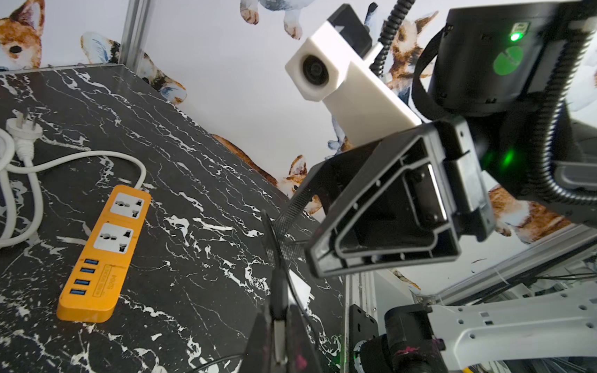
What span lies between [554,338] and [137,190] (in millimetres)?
547

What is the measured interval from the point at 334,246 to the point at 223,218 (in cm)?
37.0

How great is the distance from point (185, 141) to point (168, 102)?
0.13 meters

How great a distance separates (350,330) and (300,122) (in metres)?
0.43

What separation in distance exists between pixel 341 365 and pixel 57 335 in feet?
1.28

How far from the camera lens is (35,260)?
0.23m

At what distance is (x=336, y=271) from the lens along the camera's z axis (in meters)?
0.10

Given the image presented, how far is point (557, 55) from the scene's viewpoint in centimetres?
14.4

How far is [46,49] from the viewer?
40.2 cm

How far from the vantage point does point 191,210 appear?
0.40 meters

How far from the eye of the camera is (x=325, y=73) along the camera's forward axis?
0.447 ft

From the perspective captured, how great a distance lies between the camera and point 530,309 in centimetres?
31.3

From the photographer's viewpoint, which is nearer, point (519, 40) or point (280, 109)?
point (519, 40)

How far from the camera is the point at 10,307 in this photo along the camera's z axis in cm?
20.3

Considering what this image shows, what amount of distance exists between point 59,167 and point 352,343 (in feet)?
1.78

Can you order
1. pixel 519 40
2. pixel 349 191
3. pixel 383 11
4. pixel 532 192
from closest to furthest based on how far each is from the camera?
pixel 349 191, pixel 519 40, pixel 532 192, pixel 383 11

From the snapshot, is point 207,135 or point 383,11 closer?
point 383,11

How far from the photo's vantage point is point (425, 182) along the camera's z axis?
118 millimetres

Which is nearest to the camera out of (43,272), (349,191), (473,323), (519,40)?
(349,191)

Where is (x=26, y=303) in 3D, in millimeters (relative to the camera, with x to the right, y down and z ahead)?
(-271, 109, 211)

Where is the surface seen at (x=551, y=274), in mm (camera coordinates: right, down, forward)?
(547, 178, 558)

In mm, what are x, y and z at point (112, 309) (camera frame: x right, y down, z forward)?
(-198, 122, 234)

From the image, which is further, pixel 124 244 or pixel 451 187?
pixel 124 244
